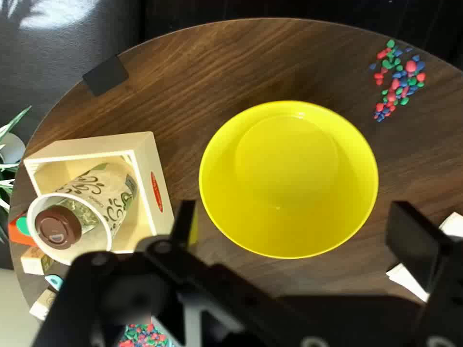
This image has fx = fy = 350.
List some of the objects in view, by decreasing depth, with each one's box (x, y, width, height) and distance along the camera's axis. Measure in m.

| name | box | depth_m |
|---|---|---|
| wooden block | [21, 246, 33, 29] | 0.503 |
| orange object | [8, 211, 28, 35] | 0.484 |
| yellow bowl | [199, 101, 179, 158] | 0.417 |
| black square | [83, 56, 46, 40] | 0.398 |
| paper cup | [27, 163, 111, 102] | 0.374 |

